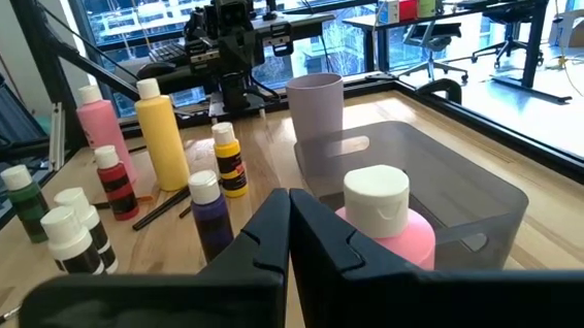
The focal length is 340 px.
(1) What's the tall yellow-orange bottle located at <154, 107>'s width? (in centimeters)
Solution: 4.7 centimeters
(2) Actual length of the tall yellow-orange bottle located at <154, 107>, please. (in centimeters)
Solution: 16.6 centimeters
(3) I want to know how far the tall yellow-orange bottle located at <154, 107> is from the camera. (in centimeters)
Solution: 45.1 centimeters
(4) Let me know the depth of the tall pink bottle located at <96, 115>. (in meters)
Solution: 0.480 meters
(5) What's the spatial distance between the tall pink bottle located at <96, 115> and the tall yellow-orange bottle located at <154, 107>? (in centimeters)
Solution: 9.8 centimeters
